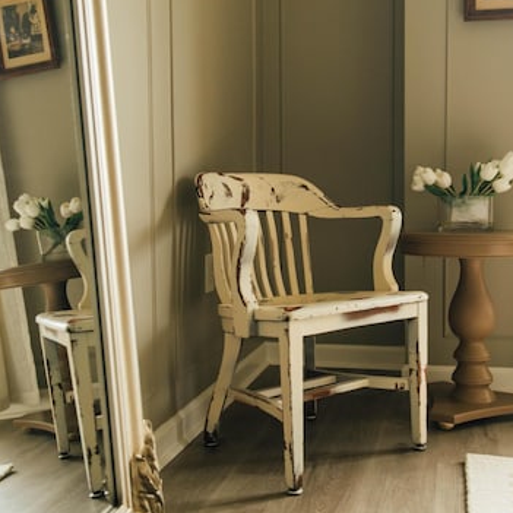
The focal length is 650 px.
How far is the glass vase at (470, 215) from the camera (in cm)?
239.3
